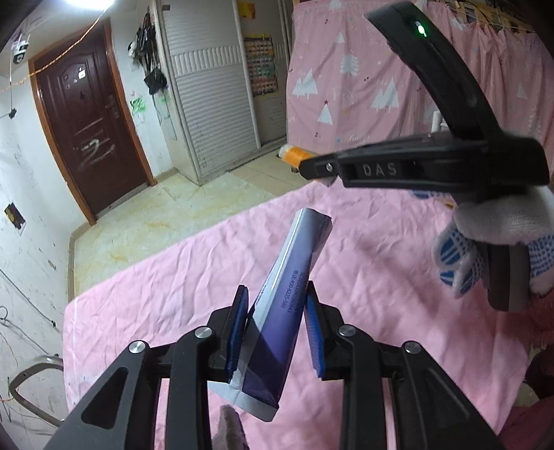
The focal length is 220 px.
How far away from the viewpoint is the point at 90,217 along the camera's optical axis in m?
1.711

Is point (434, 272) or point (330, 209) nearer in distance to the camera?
point (434, 272)

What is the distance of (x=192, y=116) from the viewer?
1.601 meters

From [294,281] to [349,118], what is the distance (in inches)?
58.64

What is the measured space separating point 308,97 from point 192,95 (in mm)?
939

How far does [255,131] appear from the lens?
6.945ft

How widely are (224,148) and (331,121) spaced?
1.047m

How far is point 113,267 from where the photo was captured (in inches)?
50.71

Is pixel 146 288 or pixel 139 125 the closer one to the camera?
pixel 146 288

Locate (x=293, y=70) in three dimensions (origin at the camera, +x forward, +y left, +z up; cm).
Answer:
(139.5, -12.8, 118.8)

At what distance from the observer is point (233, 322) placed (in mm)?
84

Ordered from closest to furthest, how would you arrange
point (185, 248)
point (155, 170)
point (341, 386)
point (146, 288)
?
point (341, 386), point (146, 288), point (185, 248), point (155, 170)

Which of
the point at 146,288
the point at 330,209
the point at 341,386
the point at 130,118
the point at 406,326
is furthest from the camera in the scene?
the point at 130,118

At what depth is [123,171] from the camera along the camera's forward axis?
6.150 ft

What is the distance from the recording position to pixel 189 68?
4.437 ft

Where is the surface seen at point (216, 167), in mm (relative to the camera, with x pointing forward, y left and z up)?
(2012, 580, 554)

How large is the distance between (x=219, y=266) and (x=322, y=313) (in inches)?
6.88

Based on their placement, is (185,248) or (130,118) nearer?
(185,248)

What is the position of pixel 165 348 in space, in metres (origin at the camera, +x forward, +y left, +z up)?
(0.067, 0.043, -0.047)

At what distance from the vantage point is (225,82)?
64.08 inches

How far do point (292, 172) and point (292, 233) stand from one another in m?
1.877

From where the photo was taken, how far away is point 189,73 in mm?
1372

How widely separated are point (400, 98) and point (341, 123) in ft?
1.497
